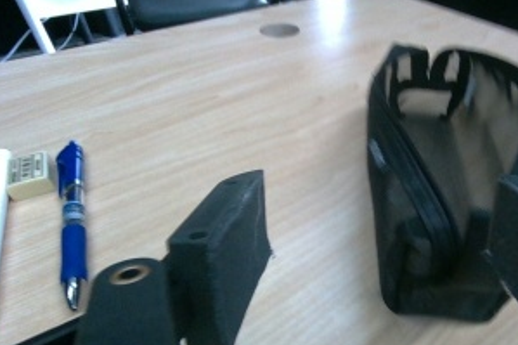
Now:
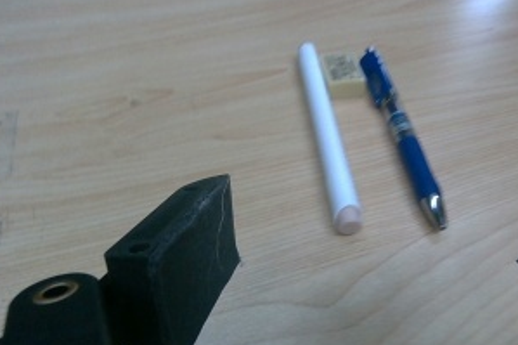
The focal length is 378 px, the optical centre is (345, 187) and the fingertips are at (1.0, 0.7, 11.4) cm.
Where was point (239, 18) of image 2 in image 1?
out of view
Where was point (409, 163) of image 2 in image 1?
[63, 252]
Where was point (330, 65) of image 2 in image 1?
[13, 168]
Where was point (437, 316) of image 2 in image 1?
out of view
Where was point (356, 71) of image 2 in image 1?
[40, 170]
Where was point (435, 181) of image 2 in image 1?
[88, 264]
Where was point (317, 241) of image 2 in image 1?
out of view
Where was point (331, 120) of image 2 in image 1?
out of view
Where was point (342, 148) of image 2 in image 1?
out of view
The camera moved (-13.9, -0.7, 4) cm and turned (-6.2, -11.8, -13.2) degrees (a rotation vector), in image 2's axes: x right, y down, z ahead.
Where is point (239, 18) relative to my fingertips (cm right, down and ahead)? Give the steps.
In image 1: out of view, so can't triangulate
Depth ≈ 29.4 cm
Right of the camera ≈ -8.2 cm
Down from the camera ≈ -13.3 cm
Offset = (right, down, depth) - fingertips = (-8.2, -13.3, 29.4) - (1.0, 0.7, 11.4) = (-9.2, -14.0, 18.0) cm
Between the fingers? no
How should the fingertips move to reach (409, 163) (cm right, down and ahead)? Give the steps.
In image 1: (63, 252)
Lens distortion: small
With the camera's turn undone = (63, 252) rotated by (6.2, 11.8, 13.2) degrees = (168, 156)
Parallax in x = 168 - 409 = -241 px
Pixels from centre = 168 - 345 = -177 px
Depth = (focal length × move right - pixels from centre × move ahead) / parallax = (378 × (-13.9) - (-177) × 4) / (-241) = (-5254.2 - (-708)) / (-241) = -4546.2 / (-241) = 18.9 cm
Right of the camera = (x - centre x) × depth / focal length = (409 - 345) × 18.9 / 378 = 3.2 cm
Down from the camera = (y - centre y) × depth / focal length = (163 - 187) × 18.9 / 378 = -1.2 cm
Offset = (right, down, depth) - fingertips = (3.2, -1.2, 18.9) - (1.0, 0.7, 11.4) = (2.2, -1.9, 7.5) cm
Between the fingers? no
